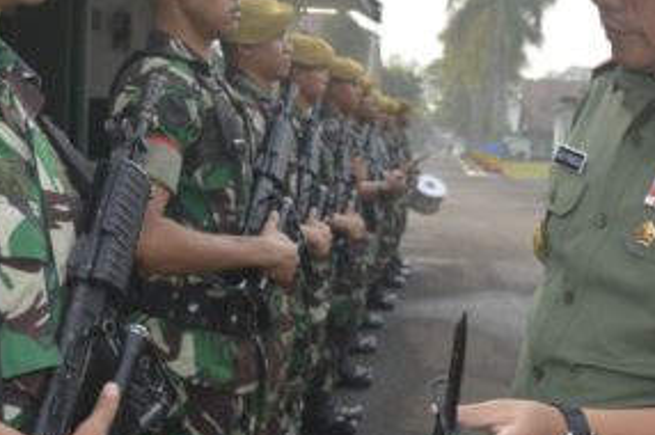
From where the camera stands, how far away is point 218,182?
299 cm

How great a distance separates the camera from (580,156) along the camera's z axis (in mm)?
2034

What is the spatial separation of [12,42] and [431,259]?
785 cm

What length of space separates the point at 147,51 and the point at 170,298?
74cm

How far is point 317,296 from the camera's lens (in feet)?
17.3

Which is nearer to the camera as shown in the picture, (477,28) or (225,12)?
(225,12)

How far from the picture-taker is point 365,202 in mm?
8293

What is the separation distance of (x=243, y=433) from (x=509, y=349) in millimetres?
5272

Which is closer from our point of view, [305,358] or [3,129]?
[3,129]

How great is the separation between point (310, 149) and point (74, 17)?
3.23 meters

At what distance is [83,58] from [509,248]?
922 centimetres

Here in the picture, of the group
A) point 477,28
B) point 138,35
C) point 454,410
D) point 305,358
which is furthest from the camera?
point 477,28

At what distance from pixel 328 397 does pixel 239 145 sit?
3.42 meters

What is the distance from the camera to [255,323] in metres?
3.17

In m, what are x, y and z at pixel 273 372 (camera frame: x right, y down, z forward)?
(-0.18, 0.52, 3.40)

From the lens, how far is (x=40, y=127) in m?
1.79

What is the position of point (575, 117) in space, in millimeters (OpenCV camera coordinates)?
(573, -231, 2317)

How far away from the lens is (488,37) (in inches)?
2185

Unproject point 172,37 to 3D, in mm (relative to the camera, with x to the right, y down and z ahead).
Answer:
(-493, -573, 3158)

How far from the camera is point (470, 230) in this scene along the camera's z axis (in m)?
17.9

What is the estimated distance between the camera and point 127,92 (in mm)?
2759

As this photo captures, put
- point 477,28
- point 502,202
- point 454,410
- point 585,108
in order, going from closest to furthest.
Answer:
point 454,410 → point 585,108 → point 502,202 → point 477,28

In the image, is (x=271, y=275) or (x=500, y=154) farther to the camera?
(x=500, y=154)
